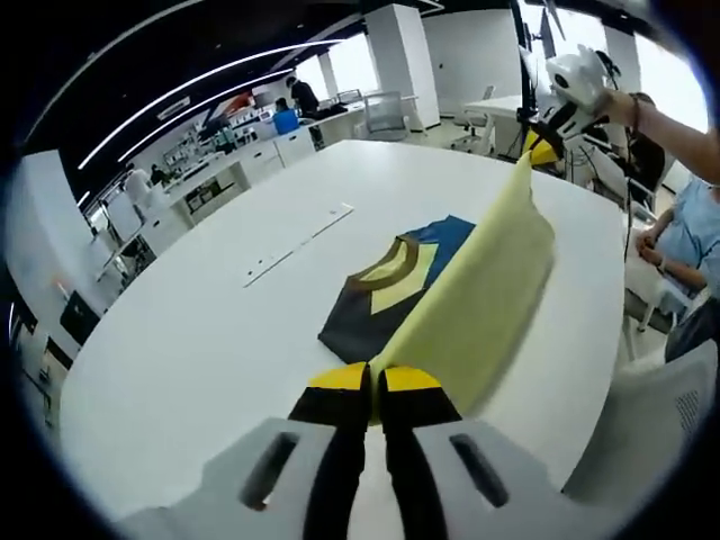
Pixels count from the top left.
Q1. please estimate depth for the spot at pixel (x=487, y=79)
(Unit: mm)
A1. 3009 millimetres.

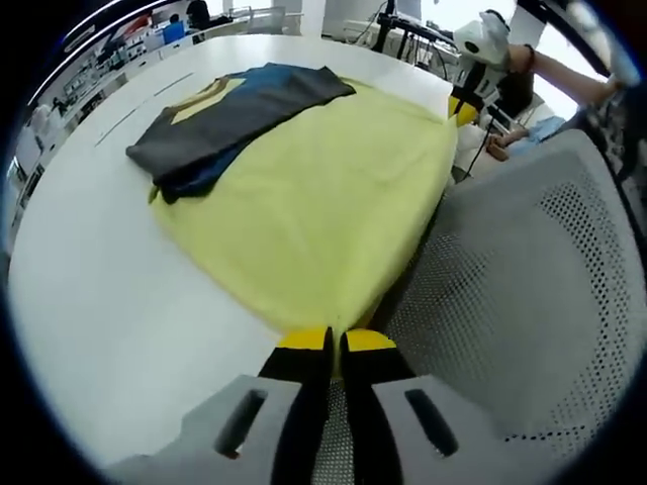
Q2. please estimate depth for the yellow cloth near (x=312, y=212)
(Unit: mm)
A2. 171 millimetres.

